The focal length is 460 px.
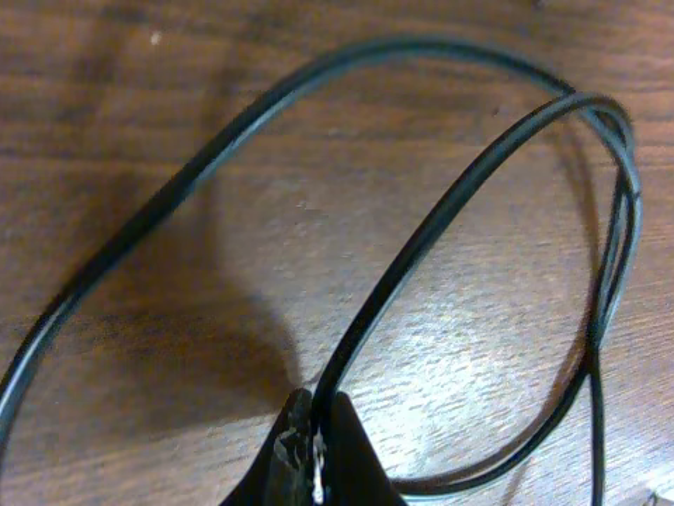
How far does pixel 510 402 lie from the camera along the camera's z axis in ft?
0.458

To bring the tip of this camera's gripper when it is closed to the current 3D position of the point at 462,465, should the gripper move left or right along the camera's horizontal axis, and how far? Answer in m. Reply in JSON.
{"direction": "right", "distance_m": 0.040}

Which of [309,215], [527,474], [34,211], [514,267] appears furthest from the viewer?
[527,474]

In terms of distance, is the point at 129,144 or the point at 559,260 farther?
the point at 559,260

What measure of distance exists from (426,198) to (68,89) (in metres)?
0.075

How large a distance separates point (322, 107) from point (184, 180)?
31mm

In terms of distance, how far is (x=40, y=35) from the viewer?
68mm

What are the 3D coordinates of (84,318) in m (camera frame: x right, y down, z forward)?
(-0.045, 0.012, 0.079)

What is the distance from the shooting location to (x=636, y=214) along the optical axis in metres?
0.146

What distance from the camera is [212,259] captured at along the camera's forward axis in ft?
0.288

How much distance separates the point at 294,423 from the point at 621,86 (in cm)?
13.1

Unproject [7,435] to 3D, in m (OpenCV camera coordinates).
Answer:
(-0.057, 0.032, 0.077)

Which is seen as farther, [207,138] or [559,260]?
[559,260]

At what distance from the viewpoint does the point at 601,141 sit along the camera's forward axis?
133 millimetres

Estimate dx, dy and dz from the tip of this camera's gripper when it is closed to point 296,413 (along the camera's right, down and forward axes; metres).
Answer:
(-0.005, -0.006, -0.015)

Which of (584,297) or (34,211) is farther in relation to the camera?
(584,297)

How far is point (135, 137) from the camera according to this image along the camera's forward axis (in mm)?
77

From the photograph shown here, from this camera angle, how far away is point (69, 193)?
74 mm

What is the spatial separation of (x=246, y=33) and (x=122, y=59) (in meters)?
0.022

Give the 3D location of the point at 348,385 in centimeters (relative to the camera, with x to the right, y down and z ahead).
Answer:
(0.3, 3.2, 10.9)

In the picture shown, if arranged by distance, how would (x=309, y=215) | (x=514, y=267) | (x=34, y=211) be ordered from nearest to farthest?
(x=34, y=211) → (x=309, y=215) → (x=514, y=267)

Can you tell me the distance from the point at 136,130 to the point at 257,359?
0.051 metres

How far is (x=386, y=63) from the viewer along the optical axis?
96 mm

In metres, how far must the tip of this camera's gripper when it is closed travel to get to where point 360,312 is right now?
0.023

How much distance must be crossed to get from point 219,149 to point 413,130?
0.144 feet

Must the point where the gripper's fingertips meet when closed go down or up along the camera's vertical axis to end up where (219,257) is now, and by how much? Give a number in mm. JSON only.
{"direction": "up", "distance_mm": 33}

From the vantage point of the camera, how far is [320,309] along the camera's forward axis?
10.1 centimetres
